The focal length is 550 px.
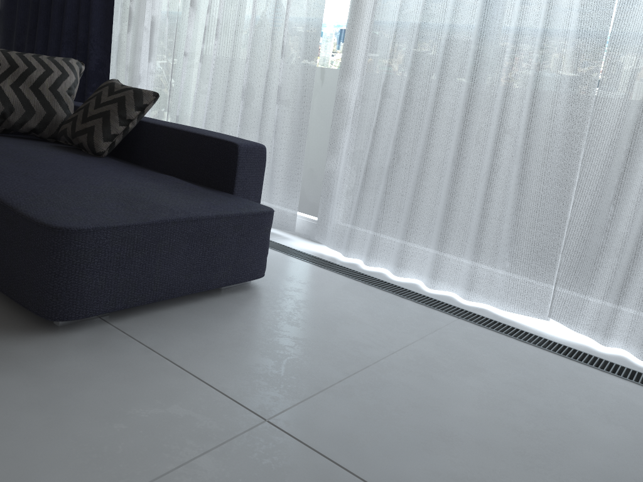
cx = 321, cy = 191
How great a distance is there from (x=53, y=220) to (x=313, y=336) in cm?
80

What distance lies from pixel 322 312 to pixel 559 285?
2.91ft

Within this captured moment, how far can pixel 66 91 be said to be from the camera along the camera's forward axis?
109 inches

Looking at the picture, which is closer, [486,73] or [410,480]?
[410,480]

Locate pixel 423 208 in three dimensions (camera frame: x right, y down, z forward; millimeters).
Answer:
(434, 73, 2361)

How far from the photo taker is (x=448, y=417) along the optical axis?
1.34 m

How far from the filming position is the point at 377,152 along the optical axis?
2491 millimetres

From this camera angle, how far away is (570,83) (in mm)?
1995

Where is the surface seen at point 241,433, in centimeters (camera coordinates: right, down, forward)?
(-17, 50, 115)

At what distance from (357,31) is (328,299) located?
4.08 feet

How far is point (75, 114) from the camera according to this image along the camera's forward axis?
8.47 feet

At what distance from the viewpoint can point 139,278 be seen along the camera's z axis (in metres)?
1.60

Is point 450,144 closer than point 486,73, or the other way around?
point 486,73

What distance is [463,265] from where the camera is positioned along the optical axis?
89.7 inches

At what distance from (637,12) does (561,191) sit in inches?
25.6

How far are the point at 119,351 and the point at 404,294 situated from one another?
3.83 feet

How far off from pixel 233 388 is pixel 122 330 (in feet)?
1.34

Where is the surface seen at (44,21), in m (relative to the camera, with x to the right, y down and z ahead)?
(-2.05, -1.26, 4.11)

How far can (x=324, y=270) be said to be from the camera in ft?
7.82

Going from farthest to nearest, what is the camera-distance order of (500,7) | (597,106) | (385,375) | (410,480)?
(500,7), (597,106), (385,375), (410,480)

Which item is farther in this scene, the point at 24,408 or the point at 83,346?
the point at 83,346

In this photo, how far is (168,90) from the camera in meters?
3.42

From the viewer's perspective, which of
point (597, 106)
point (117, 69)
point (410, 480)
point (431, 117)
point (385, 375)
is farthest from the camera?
point (117, 69)
